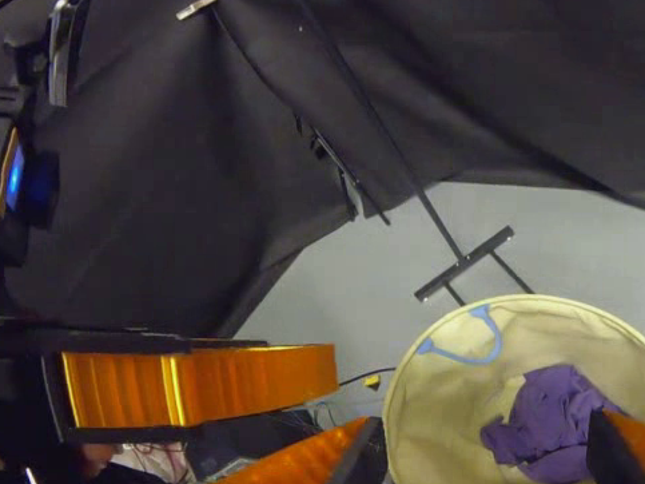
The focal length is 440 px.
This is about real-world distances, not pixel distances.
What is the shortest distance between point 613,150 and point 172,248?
3.906 ft

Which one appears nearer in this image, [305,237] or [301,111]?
[301,111]

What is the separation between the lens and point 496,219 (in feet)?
2.955

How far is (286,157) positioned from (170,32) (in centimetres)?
50.9

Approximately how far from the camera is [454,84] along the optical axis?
761mm

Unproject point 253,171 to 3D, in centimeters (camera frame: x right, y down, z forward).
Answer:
(-20.1, -21.3, 117.2)

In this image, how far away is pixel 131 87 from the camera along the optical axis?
92.6 centimetres

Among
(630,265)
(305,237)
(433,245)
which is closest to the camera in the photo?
(630,265)

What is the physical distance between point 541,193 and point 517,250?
17.3 centimetres

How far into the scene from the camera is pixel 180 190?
3.751ft

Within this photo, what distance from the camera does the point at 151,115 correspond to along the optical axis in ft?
3.239

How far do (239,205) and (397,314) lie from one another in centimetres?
58.2

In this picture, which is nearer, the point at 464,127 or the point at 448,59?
the point at 448,59

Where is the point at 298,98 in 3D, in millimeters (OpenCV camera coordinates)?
(-79, -391, 1004)

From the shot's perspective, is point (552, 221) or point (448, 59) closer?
point (448, 59)

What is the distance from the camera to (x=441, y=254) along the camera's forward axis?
945 millimetres

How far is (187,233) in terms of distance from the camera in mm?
1237

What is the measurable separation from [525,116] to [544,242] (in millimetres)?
303

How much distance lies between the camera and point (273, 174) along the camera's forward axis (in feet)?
3.907

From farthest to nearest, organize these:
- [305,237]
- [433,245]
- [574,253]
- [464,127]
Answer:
[305,237] > [433,245] > [464,127] > [574,253]

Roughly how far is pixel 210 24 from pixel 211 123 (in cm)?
28.6

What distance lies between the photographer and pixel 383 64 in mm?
838

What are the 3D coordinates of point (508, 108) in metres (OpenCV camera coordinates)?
(0.340, -0.294, 0.726)
